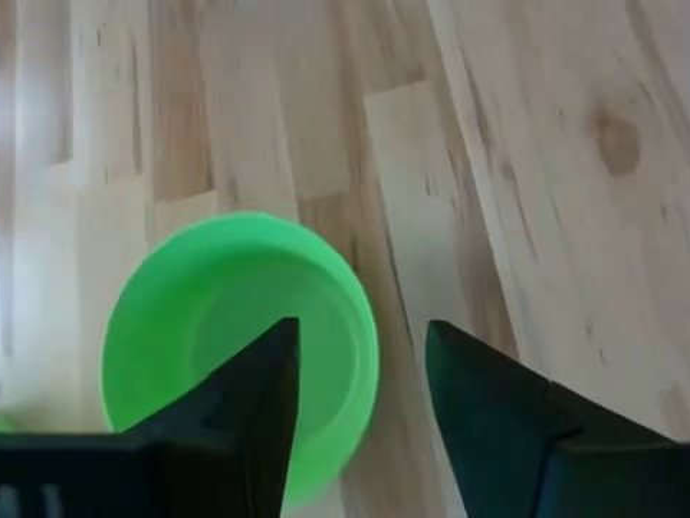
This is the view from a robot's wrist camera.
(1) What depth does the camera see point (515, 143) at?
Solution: About 22.5 centimeters.
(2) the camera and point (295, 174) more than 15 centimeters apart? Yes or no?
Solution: Yes.
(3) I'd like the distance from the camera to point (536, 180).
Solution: About 21.9 centimeters.
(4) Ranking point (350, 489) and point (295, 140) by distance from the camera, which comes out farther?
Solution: Point (295, 140).
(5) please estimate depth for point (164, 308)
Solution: About 22.4 centimeters.
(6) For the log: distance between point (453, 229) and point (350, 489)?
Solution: About 12.8 centimeters.
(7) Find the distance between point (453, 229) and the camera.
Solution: About 22.2 centimeters.
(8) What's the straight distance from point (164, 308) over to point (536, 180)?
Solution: About 18.7 centimeters.
